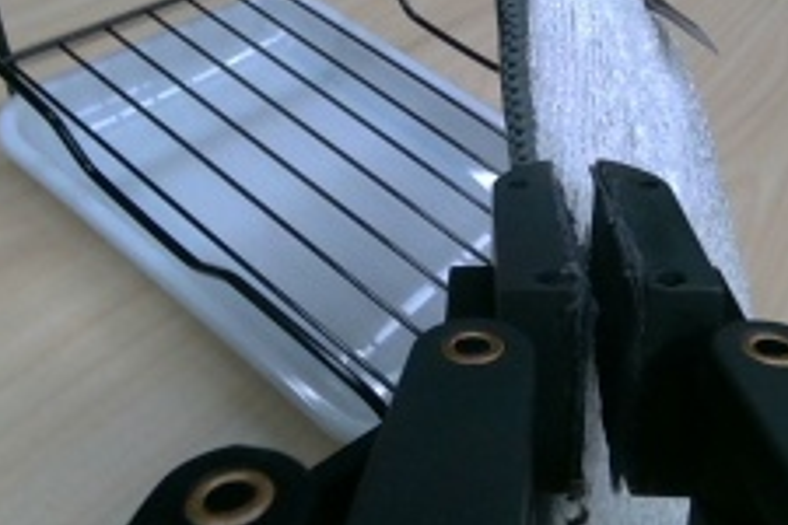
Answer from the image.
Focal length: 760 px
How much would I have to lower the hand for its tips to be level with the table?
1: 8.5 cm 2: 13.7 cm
2
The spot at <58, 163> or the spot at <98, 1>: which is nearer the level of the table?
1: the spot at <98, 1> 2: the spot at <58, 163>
1
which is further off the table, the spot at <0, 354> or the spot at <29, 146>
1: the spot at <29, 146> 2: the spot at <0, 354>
1
